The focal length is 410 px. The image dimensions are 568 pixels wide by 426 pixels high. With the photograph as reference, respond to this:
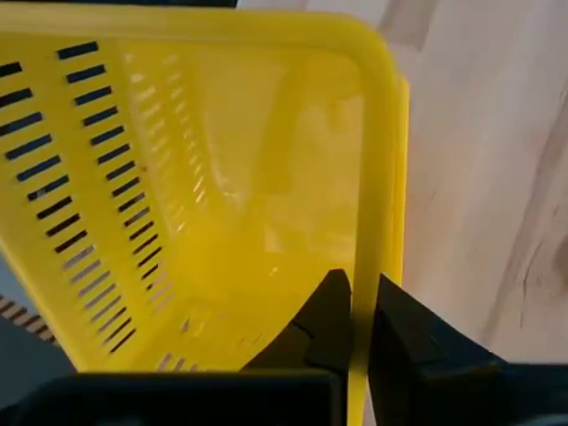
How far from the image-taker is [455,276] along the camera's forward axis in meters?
0.231

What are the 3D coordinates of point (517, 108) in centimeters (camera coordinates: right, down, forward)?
(13.2, -5.9, 22.0)

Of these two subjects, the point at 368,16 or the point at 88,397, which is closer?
the point at 88,397

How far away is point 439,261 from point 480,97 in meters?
0.098

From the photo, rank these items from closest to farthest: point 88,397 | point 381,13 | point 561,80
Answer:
1. point 88,397
2. point 561,80
3. point 381,13

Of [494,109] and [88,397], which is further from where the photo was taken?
[494,109]

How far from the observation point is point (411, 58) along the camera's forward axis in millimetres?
242

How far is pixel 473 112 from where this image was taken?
0.228m

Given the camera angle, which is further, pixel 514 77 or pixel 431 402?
pixel 514 77

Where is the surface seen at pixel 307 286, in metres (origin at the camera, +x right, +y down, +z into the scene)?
(0.014, 0.040, 0.222)

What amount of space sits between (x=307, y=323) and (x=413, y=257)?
183 millimetres

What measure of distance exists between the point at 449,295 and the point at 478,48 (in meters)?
0.145

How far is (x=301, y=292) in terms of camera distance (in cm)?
22.2

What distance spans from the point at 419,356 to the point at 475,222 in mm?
190

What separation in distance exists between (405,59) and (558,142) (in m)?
0.099

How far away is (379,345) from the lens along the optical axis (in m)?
0.078

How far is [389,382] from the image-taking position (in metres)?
0.072

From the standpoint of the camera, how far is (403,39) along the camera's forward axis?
0.244m

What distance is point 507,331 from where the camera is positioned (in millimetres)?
220

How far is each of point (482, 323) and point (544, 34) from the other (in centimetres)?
16.7

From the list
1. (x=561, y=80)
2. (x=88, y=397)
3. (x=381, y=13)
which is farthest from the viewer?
(x=381, y=13)

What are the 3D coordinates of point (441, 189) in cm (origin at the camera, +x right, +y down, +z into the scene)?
(9.4, -1.4, 23.4)

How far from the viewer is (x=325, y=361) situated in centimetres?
6.0
